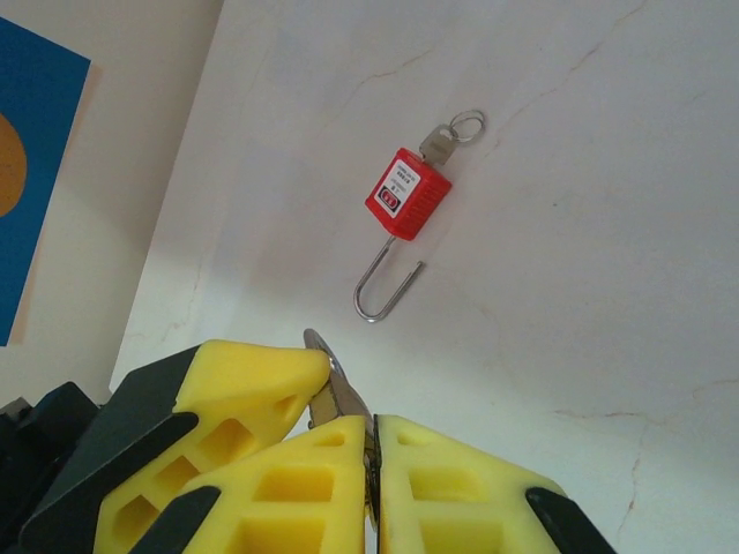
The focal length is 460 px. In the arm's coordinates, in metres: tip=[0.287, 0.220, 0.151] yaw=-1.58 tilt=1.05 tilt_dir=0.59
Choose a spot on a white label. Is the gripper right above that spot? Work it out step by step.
White label: pixel (393, 200)
Where the gripper would land: (607, 436)
Error right in the image ≈ -0.097 m
Error up in the image ≈ 0.138 m
Image right, in the arm's axes = (cos(yaw), sin(yaw)) = (cos(-1.58), sin(-1.58)) = (-0.009, -1.000)
Image up, in the arm's axes = (-sin(yaw), cos(yaw)) = (1.000, -0.009)
Move = error right · image right + error up · image up = -0.097 · (-0.009, -1.000) + 0.138 · (1.000, -0.009) = (0.139, 0.096) m
New position = tip + move = (0.287, 0.220) + (0.139, 0.096) = (0.426, 0.316) m
Length of the move = √(0.139² + 0.096²) = 0.169 m
Lined up (within 0.02 m)? 0.169 ≥ 0.02, so no
